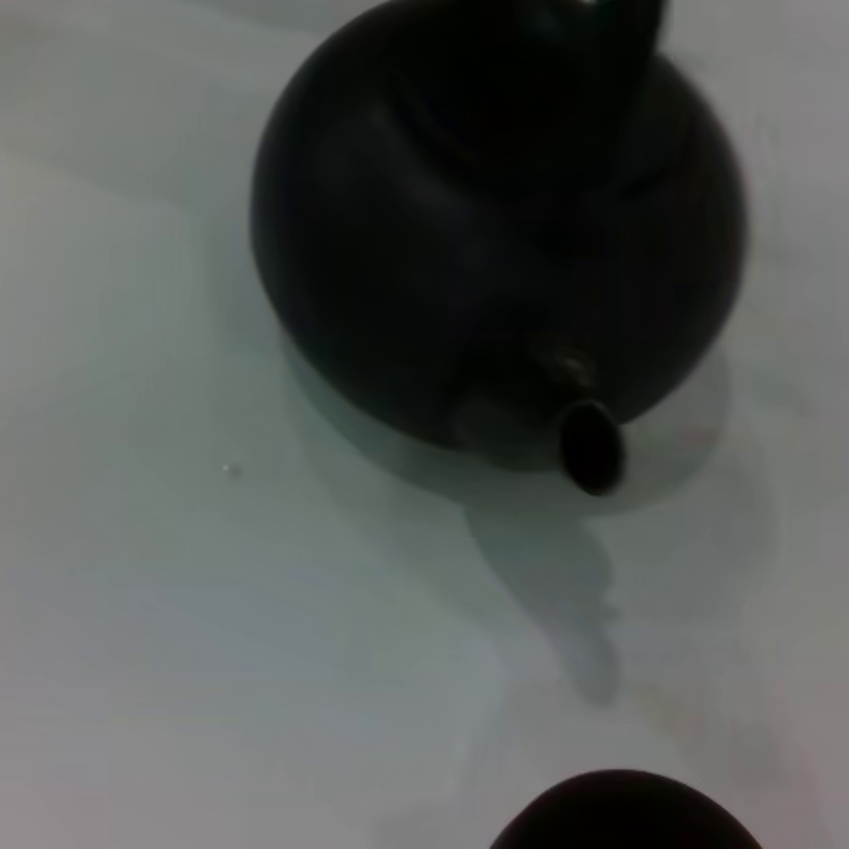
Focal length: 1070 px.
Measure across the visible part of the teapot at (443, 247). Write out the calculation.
Physical span ≈ 12.1 cm
Opposite edges: (253, 247), (745, 247)
Span in pixels = 745 − 253 = 492 px
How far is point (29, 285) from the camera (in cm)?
31.6
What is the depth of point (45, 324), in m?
0.309
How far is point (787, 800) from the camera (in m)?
0.264
